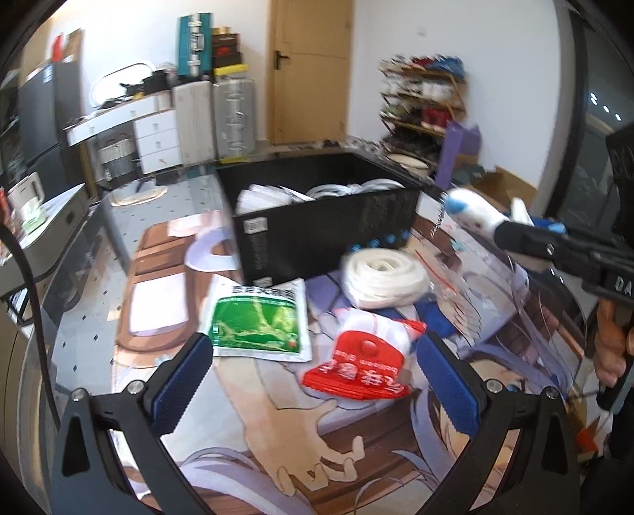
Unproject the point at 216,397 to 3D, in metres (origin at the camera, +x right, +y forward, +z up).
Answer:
(-0.061, 0.125, -0.083)

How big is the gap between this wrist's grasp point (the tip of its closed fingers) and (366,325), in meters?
0.037

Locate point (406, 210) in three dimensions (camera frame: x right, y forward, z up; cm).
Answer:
(8.7, 21.9, 5.0)

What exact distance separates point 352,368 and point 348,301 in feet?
0.247

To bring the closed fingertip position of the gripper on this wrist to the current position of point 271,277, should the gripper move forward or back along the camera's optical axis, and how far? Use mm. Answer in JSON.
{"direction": "forward", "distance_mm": 57}

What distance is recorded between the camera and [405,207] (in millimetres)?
215

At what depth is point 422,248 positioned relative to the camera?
25.5cm

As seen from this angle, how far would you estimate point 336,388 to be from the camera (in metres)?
0.123

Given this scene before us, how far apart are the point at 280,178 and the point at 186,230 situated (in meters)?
0.130

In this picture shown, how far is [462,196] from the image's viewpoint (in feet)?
0.425

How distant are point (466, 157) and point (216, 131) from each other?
1.824 meters

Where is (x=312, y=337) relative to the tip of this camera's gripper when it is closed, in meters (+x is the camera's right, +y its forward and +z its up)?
(-0.002, 0.035, -0.017)

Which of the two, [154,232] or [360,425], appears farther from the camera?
[154,232]

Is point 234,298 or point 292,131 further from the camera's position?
point 292,131

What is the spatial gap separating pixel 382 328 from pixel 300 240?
0.086 meters

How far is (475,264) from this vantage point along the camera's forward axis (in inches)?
9.41

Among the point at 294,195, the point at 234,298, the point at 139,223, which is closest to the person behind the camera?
the point at 234,298

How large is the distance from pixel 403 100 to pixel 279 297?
2083mm

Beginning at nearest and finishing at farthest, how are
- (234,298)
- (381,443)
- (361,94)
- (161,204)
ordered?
1. (381,443)
2. (234,298)
3. (161,204)
4. (361,94)

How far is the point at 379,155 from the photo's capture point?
186.7 cm

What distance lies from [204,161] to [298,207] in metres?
1.973

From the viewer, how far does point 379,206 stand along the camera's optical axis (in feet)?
0.650

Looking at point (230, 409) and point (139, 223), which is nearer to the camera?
point (230, 409)

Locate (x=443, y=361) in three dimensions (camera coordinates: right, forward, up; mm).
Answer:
(50, 80, -38)

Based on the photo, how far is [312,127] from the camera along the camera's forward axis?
2.378 meters

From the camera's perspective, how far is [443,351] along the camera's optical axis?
8.5 centimetres

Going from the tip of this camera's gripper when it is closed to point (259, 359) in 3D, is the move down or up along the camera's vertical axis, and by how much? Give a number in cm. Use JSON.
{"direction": "down", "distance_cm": 2.9}
